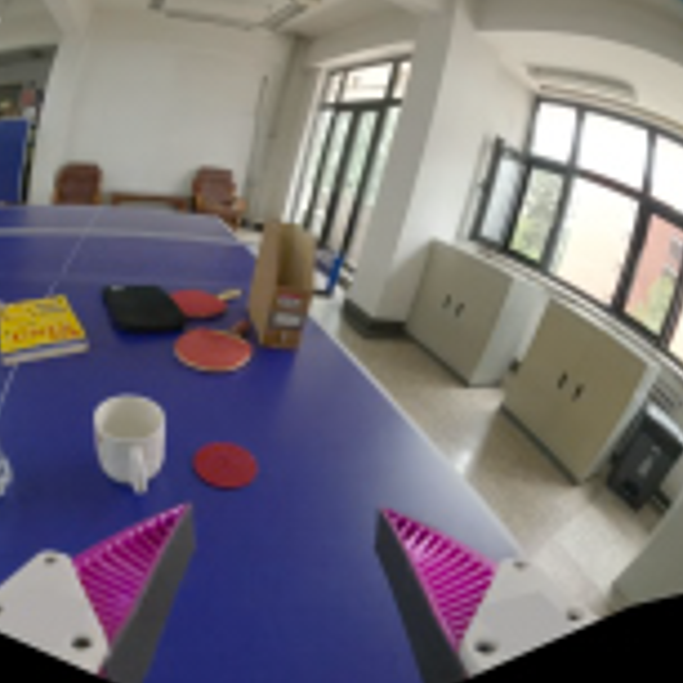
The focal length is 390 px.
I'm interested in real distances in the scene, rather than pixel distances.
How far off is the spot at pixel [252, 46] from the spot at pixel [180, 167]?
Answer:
2.48 m.
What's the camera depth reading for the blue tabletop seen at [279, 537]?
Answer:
0.43 m.
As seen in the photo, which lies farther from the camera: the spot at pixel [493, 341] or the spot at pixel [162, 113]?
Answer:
The spot at pixel [162, 113].
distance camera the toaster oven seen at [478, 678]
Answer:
No toaster oven in this image.
